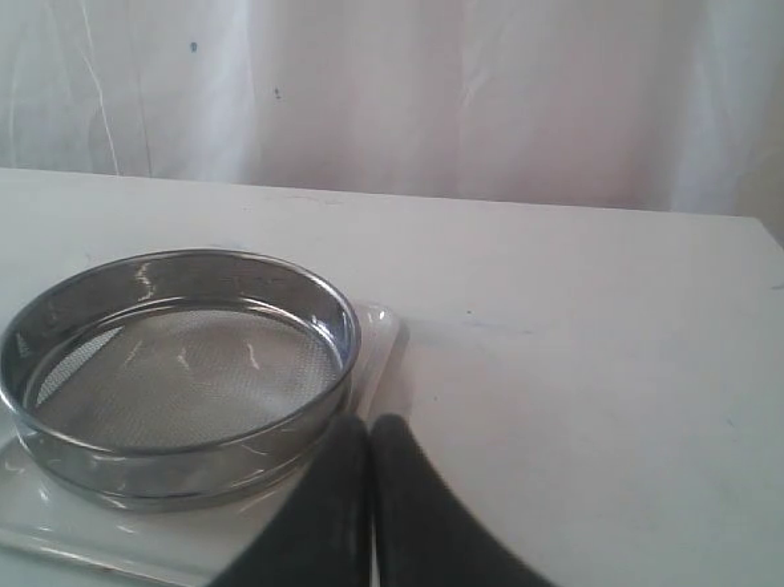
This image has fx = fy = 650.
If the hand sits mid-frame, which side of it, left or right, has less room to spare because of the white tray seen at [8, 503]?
Left.
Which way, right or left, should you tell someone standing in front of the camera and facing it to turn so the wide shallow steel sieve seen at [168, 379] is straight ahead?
Right.
